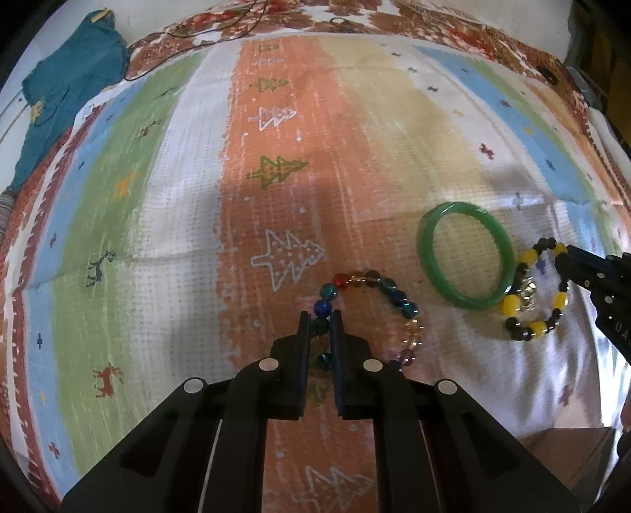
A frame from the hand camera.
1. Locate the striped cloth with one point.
[275, 166]
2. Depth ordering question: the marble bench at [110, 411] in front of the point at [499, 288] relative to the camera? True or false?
not found
